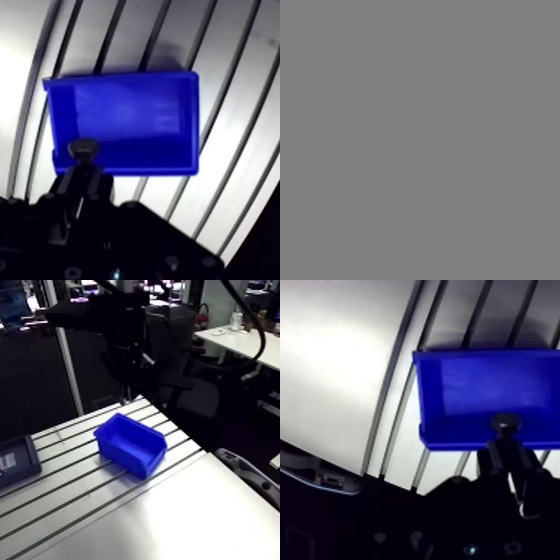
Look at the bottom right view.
Taking depth into account, pixel 472,431 and the blue bin @ 467,384 are 61 millimetres apart.
The distance separating pixel 351,456 and pixel 423,462 is roughly 101 millimetres.
Compared with pixel 503,315, pixel 401,396 is farther from the lens by 60 millimetres.
From the viewpoint of this photo, pixel 423,462 is 396 millimetres away.
